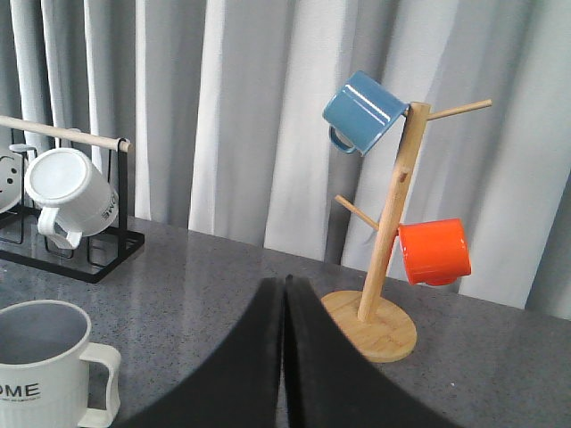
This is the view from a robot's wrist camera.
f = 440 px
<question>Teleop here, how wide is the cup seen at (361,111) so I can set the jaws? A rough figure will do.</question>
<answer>3 inches</answer>
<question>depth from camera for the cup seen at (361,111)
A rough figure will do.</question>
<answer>19 inches</answer>
